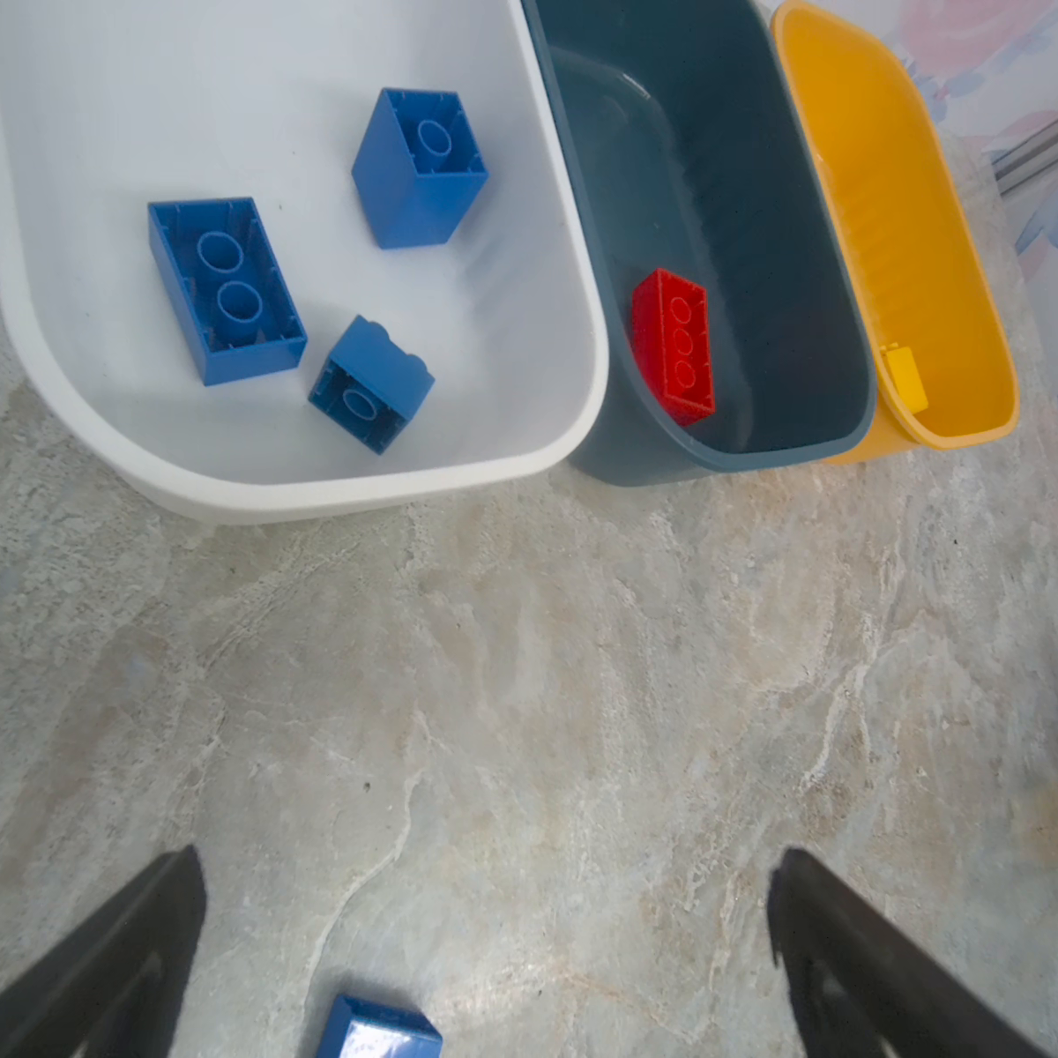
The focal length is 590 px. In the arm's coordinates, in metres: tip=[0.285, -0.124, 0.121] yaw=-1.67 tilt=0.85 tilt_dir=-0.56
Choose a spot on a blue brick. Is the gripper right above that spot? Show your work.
Blue brick: pixel (371, 387)
Spot straight below the gripper: (320, 804)
Error right in the image ~ -0.001 m
Error up in the image ~ 0.120 m
Image right, in the arm's axes = (cos(yaw), sin(yaw)) = (cos(-1.67), sin(-1.67)) = (-0.099, -0.995)
Image up, in the arm's axes = (-sin(yaw), cos(yaw)) = (0.995, -0.099)
Move = error right * image right + error up * image up = -0.001 * (-0.099, -0.995) + 0.120 * (0.995, -0.099) = (0.119, -0.011) m
Goal = tip + move = (0.285, -0.124) + (0.119, -0.011) = (0.404, -0.135) m
Length of the move = sqrt(0.119**2 + (-0.011)**2) = 0.120 m
Lined up (within 0.02 m)? 0.120 >= 0.02, so no
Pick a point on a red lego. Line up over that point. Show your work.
Red lego: pixel (671, 306)
Spot straight below the gripper: (320, 804)
Error right in the image ~ 0.146 m
Error up in the image ~ 0.202 m
Image right, in the arm's axes = (cos(yaw), sin(yaw)) = (cos(-1.67), sin(-1.67)) = (-0.099, -0.995)
Image up, in the arm's axes = (-sin(yaw), cos(yaw)) = (0.995, -0.099)
Move = error right * image right + error up * image up = 0.146 * (-0.099, -0.995) + 0.202 * (0.995, -0.099) = (0.187, -0.165) m
Goal = tip + move = (0.285, -0.124) + (0.187, -0.165) = (0.472, -0.289) m
Length of the move = sqrt(0.187**2 + (-0.165)**2) = 0.249 m
Lined up before moving (within 0.02 m)? 0.249 >= 0.02, so no
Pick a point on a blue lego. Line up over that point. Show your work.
Blue lego: pixel (419, 170)
Spot straight below the gripper: (320, 804)
Error right in the image ~ 0.012 m
Error up in the image ~ 0.203 m
Image right, in the arm's axes = (cos(yaw), sin(yaw)) = (cos(-1.67), sin(-1.67)) = (-0.099, -0.995)
Image up, in the arm's axes = (-sin(yaw), cos(yaw)) = (0.995, -0.099)
Move = error right * image right + error up * image up = 0.012 * (-0.099, -0.995) + 0.203 * (0.995, -0.099) = (0.201, -0.032) m
Goal = tip + move = (0.285, -0.124) + (0.201, -0.032) = (0.486, -0.156) m
Length of the move = sqrt(0.201**2 + (-0.032)**2) = 0.204 m
Lined up before moving (within 0.02 m)? 0.204 >= 0.02, so no
